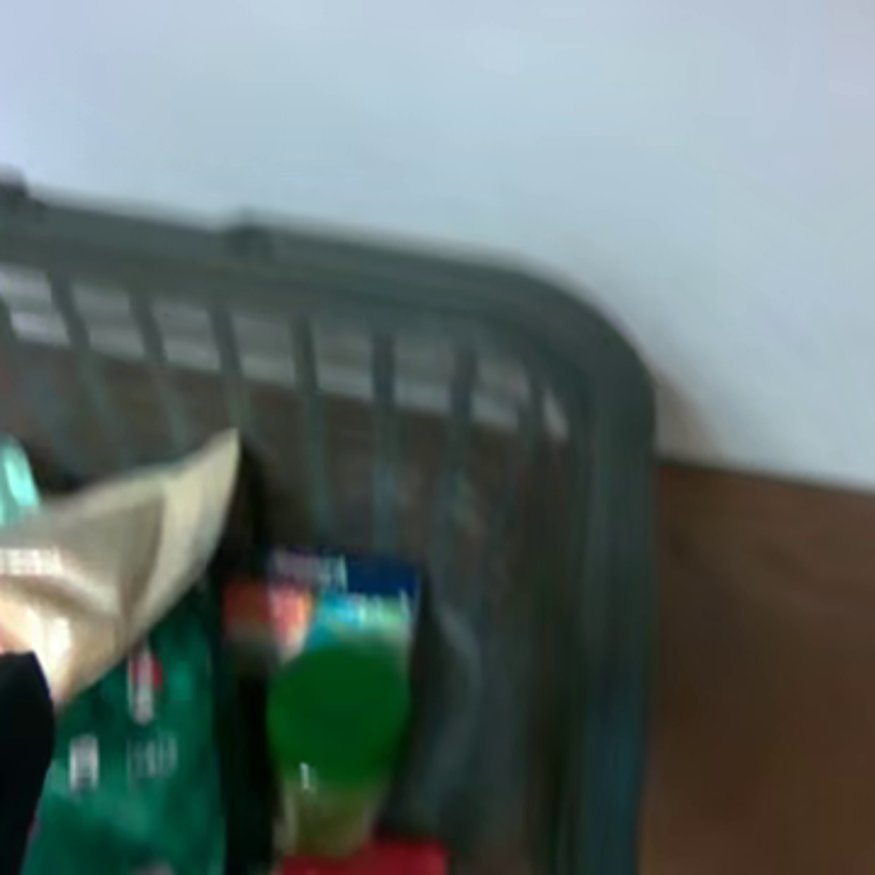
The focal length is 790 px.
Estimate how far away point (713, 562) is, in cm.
57.6
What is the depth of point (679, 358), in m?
0.55
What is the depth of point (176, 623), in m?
0.36
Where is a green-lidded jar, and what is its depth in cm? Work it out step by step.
Pixel: (336, 715)
Edge pixels: (271, 748), (399, 748)
Apparent span = 399 - 271 = 128 px
Actual span ≈ 5.8 cm
Distance = focal length · actual span / apparent span = 790 · 5.8 / 128 = 35.8 cm
